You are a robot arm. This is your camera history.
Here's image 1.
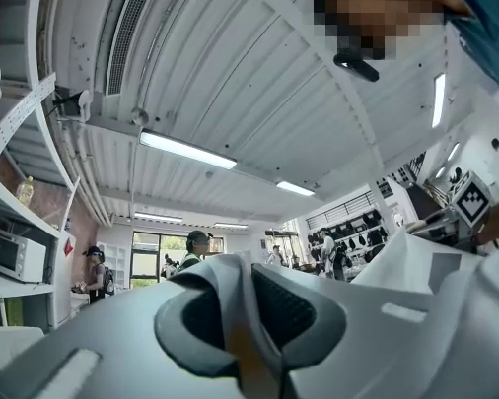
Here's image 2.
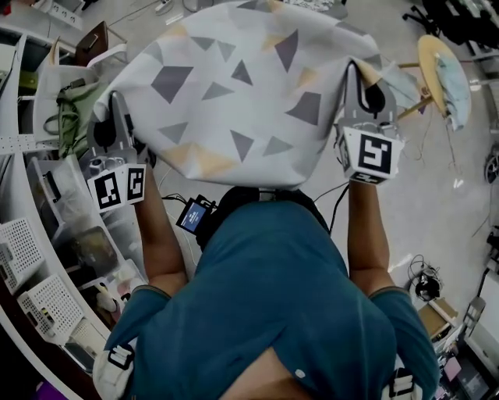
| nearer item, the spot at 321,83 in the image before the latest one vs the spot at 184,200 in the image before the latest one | the spot at 321,83 in the image before the latest one |
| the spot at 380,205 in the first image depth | 3.15m |
